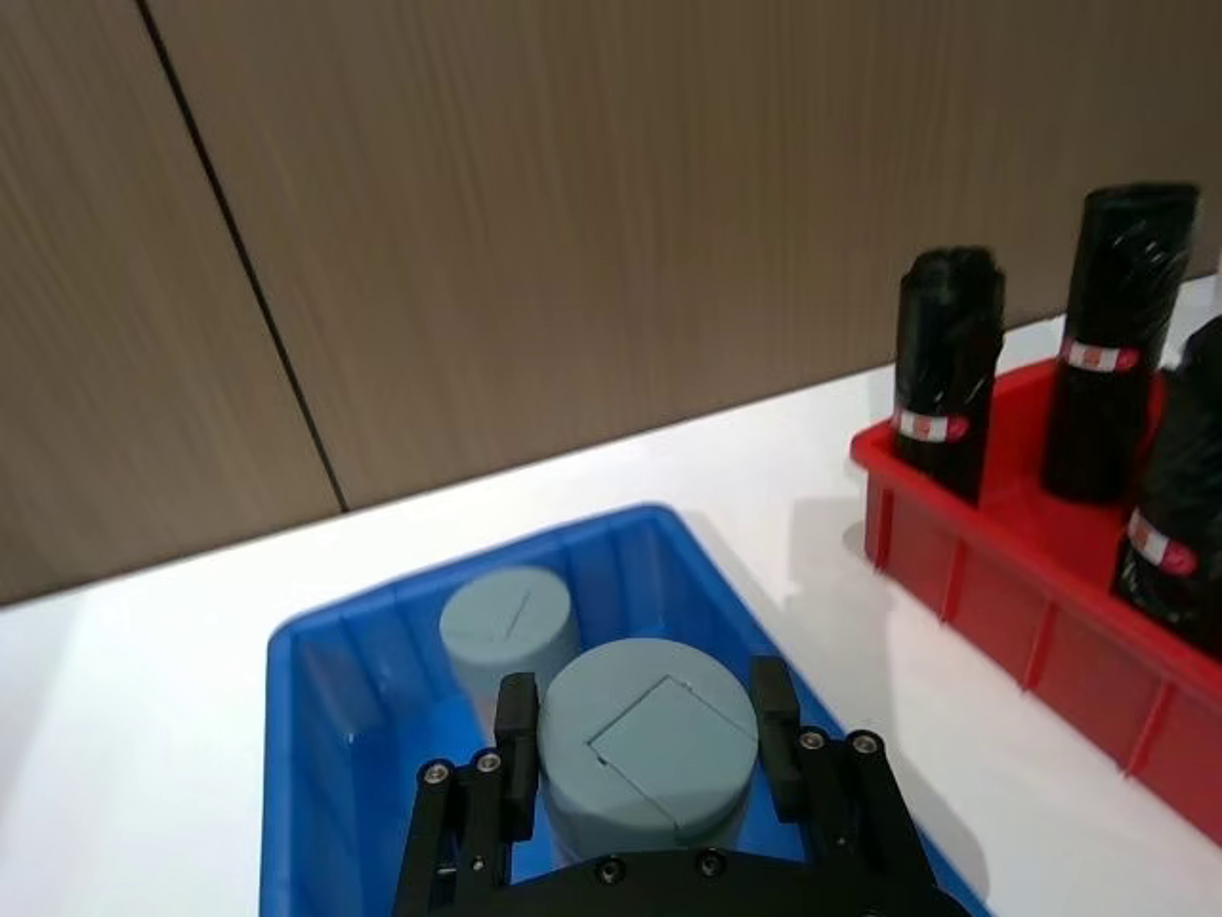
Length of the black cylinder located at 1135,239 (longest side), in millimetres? 163 mm
